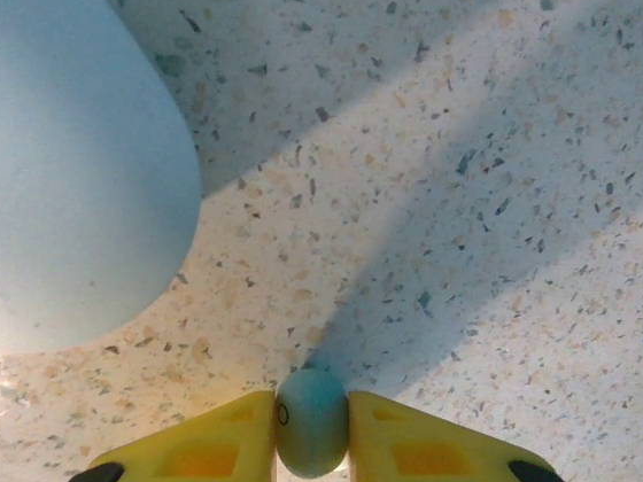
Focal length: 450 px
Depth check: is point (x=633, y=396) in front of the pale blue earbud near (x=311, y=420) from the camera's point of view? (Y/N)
N

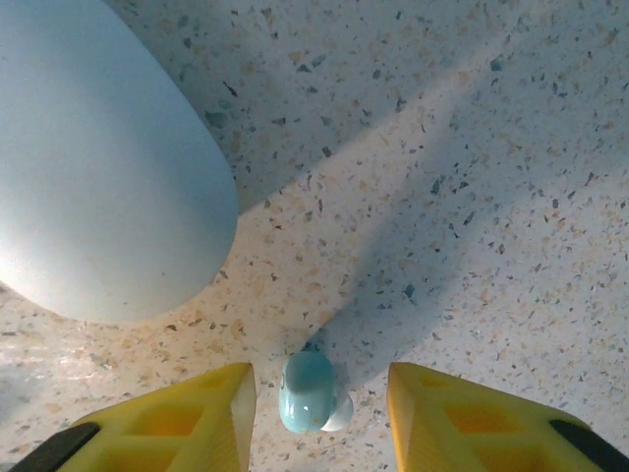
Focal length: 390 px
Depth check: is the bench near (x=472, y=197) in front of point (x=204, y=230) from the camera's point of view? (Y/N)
N

